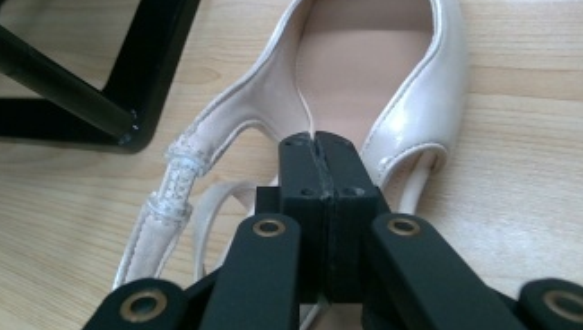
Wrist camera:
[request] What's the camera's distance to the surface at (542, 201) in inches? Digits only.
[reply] 5.6
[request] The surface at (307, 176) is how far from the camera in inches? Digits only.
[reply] 3.6
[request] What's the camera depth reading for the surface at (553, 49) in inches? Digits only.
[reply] 6.3
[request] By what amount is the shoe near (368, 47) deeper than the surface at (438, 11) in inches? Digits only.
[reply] 1.2
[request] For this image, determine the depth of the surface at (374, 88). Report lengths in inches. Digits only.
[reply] 6.7
